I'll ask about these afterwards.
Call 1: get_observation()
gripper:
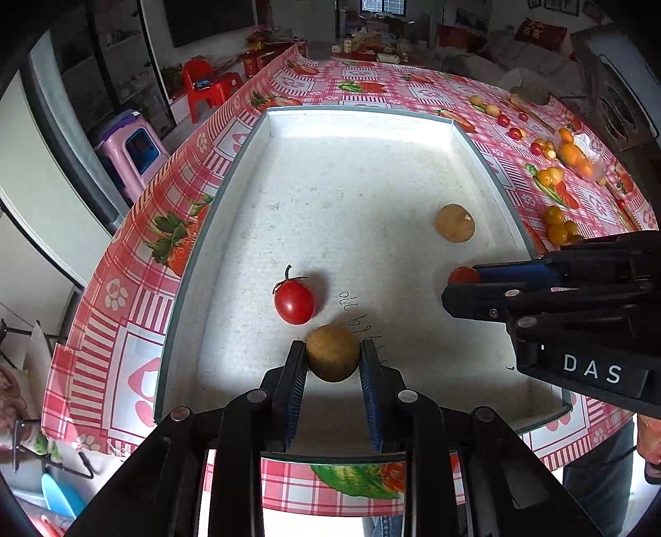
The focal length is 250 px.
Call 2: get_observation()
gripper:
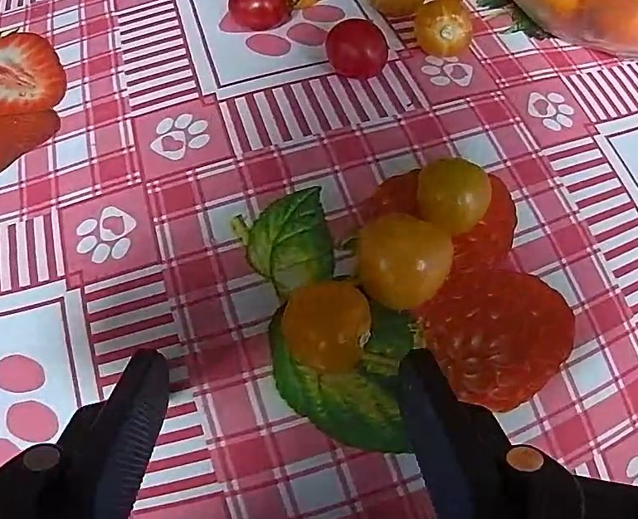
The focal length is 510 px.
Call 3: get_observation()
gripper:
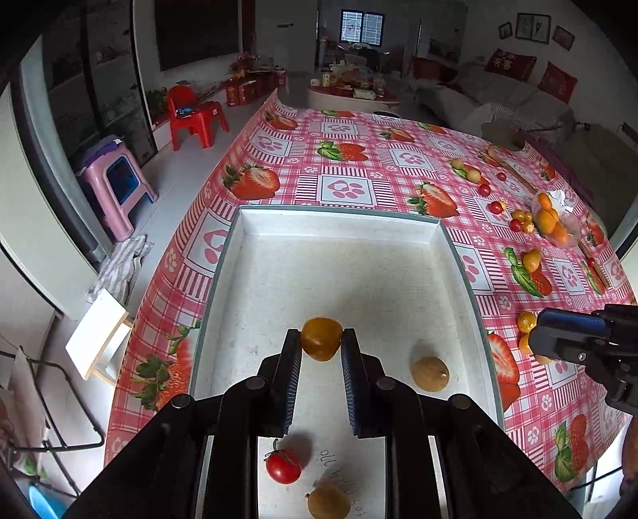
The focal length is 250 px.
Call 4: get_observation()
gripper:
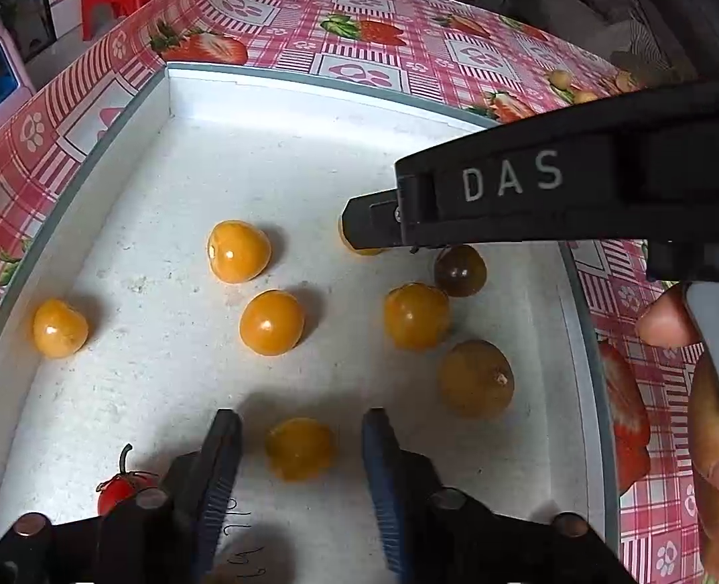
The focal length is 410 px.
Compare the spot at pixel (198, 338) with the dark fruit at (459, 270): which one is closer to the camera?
Should be the spot at pixel (198, 338).

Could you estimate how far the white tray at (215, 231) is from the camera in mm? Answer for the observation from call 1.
Its depth is about 151 mm.

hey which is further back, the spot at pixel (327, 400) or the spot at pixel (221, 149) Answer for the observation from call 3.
The spot at pixel (221, 149) is the farther one.

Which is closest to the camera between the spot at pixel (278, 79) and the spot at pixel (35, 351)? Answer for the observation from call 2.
The spot at pixel (35, 351) is closer to the camera.

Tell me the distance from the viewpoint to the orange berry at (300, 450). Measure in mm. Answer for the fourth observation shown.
Around 108 mm.

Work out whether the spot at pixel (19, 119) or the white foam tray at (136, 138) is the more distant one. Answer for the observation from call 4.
The white foam tray at (136, 138) is more distant.

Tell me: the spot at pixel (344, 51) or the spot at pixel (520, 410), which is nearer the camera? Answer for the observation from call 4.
The spot at pixel (520, 410) is closest.

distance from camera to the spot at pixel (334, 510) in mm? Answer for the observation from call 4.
Estimated at 117 mm.

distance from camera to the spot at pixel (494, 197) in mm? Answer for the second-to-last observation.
The depth is 350 mm.

